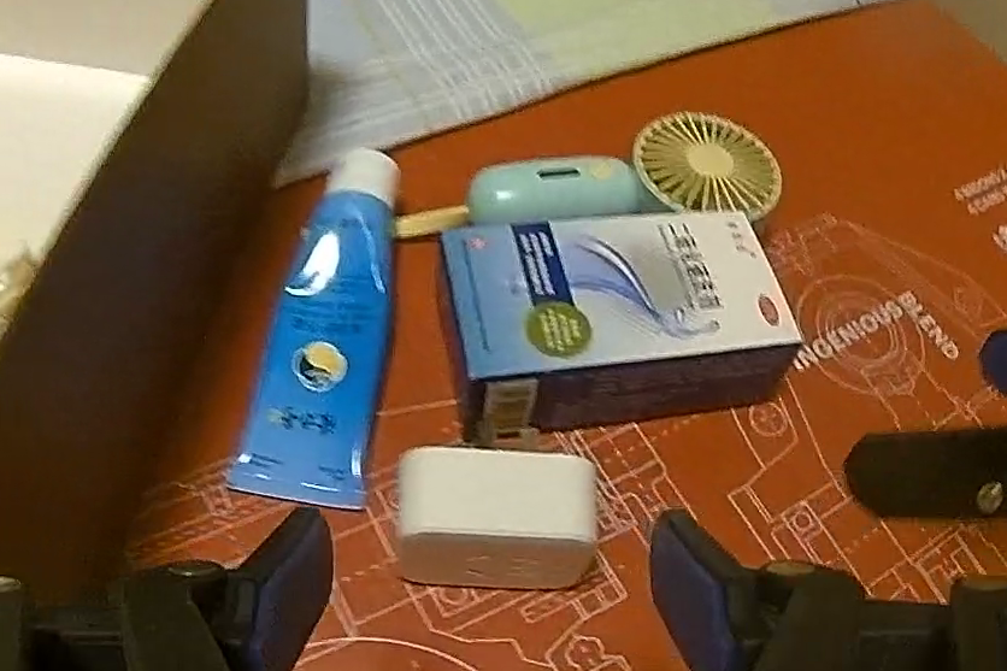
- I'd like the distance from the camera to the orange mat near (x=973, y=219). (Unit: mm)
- The orange mat near (x=973, y=219) sits about 409 mm away.
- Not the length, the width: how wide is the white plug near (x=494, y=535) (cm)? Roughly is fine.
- Looks like 6 cm.
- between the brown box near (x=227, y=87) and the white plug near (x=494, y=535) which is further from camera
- the brown box
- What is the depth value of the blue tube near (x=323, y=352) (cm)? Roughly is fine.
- It's about 31 cm away.
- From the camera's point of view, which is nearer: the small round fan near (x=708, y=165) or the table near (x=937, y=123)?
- The small round fan is nearer.
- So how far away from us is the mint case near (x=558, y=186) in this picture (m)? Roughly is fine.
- Approximately 0.35 m.
